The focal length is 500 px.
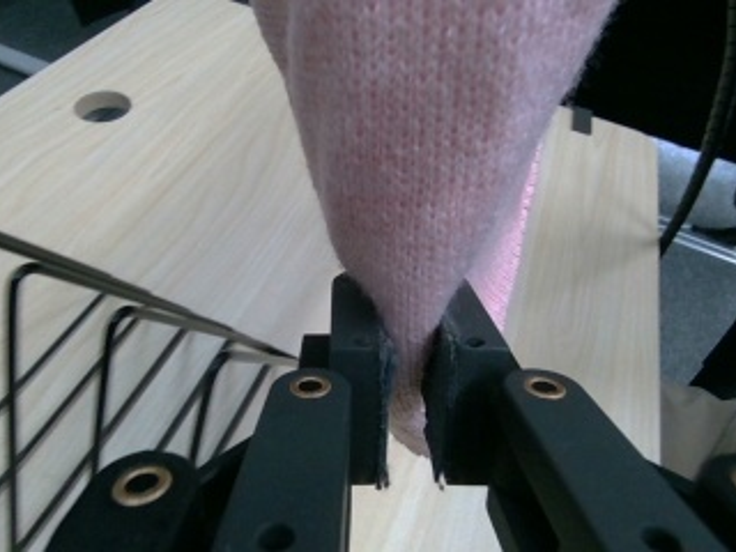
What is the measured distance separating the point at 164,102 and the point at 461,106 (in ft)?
1.561

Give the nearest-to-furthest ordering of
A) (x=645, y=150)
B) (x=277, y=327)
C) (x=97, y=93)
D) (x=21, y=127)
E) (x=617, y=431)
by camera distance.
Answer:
(x=617, y=431) → (x=277, y=327) → (x=21, y=127) → (x=97, y=93) → (x=645, y=150)

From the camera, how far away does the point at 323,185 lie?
0.279 ft

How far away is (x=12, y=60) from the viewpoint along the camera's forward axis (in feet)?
5.084

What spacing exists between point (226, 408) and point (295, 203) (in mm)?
183

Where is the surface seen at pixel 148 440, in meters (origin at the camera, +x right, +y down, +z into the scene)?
(-0.128, 0.095, 0.284)

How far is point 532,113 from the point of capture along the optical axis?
0.072 meters

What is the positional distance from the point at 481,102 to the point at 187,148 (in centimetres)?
42.0

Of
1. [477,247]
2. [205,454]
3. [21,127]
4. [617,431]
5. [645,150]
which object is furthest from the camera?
[645,150]

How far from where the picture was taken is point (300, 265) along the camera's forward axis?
0.378m

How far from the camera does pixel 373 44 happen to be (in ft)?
0.218

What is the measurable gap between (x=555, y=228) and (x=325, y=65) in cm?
41.3

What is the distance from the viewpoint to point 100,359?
0.307 metres

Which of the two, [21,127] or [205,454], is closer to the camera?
[205,454]

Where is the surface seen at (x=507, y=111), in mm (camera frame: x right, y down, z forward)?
(19, -23, 70)

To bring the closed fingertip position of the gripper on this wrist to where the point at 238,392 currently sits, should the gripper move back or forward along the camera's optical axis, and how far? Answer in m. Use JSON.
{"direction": "forward", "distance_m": 0.196}

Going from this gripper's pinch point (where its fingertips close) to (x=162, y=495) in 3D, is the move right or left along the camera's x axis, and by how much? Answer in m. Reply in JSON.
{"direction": "left", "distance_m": 0.028}

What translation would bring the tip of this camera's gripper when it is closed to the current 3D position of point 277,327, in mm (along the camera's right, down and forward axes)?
(-69, 28, 229)

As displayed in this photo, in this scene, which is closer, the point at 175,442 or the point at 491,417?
the point at 491,417

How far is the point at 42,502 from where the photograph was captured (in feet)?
0.843

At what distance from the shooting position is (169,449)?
0.930 ft

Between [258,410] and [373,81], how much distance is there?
26.8 centimetres

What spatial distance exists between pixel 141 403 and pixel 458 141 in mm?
287

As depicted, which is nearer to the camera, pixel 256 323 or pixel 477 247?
pixel 477 247

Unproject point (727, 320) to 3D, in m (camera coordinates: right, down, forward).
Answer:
(0.926, 0.116, 1.307)

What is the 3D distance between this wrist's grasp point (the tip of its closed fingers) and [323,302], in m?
0.250

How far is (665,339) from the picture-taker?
1.242 m
